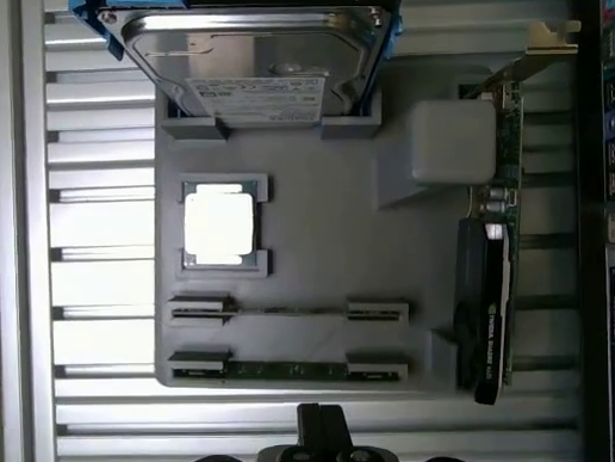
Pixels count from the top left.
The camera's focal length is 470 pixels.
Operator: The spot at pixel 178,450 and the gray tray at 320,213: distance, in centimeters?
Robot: 18.5 cm.
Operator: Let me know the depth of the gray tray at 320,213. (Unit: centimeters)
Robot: 30.3 cm.
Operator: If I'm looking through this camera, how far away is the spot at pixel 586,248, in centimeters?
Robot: 29.5 cm.
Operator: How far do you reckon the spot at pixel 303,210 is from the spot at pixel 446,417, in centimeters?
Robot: 16.4 cm.
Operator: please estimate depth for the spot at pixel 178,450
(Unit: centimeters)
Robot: 30.7 cm.
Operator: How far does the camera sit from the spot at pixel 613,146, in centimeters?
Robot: 28.6 cm.
